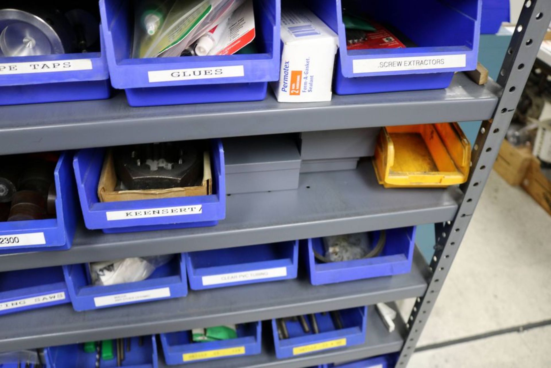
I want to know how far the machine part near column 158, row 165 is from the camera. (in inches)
26.0 inches
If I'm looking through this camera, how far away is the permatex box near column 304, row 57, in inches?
23.3 inches
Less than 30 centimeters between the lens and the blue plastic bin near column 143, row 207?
no
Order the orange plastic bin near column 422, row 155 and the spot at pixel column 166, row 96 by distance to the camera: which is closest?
the spot at pixel column 166, row 96
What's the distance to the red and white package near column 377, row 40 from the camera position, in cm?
68.4 centimeters
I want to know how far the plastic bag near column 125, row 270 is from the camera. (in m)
0.736 meters
